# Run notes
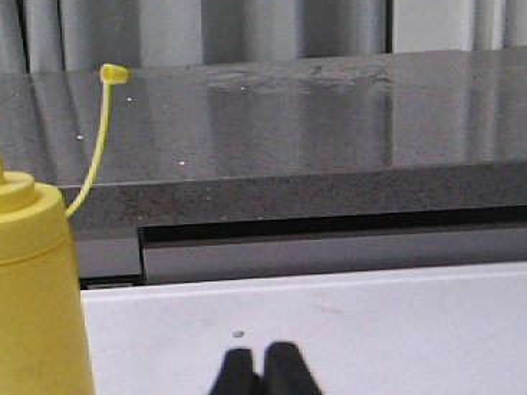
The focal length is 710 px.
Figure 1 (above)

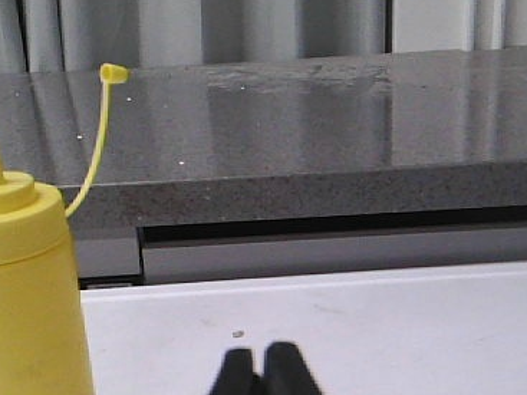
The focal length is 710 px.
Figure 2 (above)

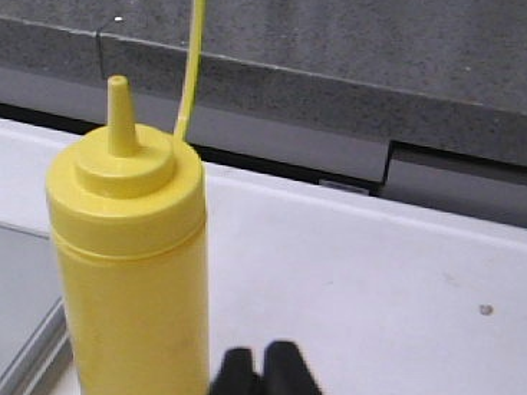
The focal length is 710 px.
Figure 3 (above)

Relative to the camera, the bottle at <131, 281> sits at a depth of 272 mm.
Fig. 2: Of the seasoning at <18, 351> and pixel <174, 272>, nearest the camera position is the seasoning at <18, 351>.
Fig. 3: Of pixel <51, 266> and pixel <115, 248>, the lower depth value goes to pixel <115, 248>.
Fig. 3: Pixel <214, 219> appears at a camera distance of 510 mm.
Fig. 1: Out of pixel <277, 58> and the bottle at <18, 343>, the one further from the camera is pixel <277, 58>.
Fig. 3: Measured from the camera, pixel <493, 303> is 454 mm away.
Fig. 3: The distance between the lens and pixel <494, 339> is 431 mm.
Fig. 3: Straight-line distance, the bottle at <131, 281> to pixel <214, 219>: 239 mm.
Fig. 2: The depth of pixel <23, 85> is 1041 mm.
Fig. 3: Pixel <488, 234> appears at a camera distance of 507 mm.
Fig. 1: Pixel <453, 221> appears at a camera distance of 622 mm.
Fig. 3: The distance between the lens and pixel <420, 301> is 453 mm.
